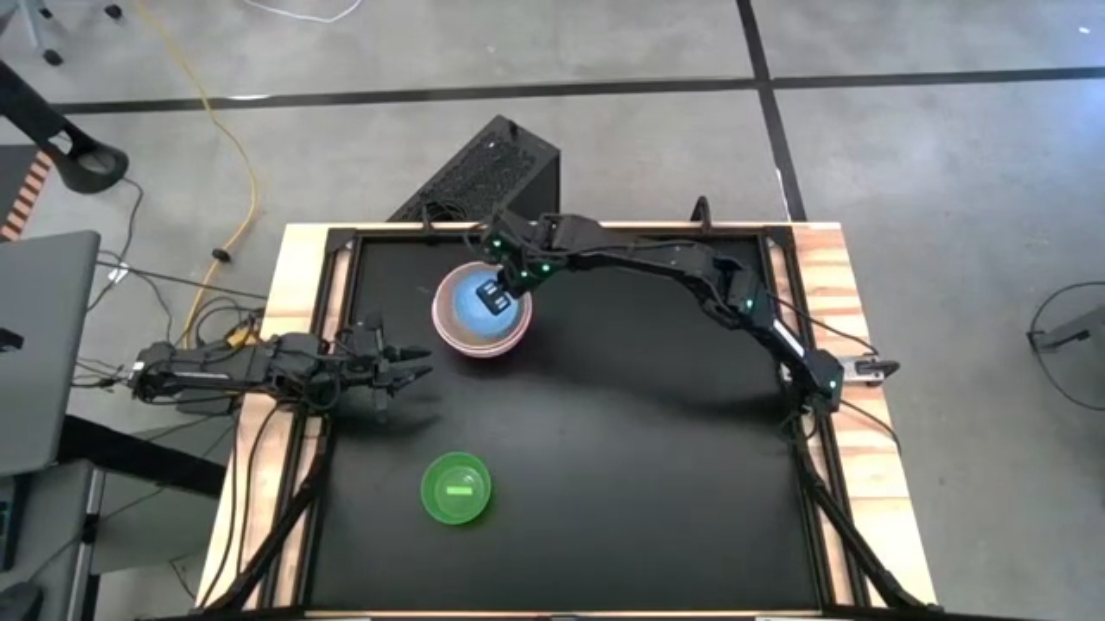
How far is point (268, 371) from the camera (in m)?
0.843
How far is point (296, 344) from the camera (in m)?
0.795
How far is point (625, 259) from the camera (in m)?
0.779
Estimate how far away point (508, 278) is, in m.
0.944
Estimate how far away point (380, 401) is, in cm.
84.2
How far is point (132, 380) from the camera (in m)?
0.909
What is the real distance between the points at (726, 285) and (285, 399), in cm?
72.5
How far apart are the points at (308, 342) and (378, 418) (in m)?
0.158
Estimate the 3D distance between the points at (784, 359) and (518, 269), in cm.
45.6
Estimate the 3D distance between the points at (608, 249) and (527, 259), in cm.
16.2
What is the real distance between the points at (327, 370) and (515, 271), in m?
0.339
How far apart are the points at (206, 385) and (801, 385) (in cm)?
99.7
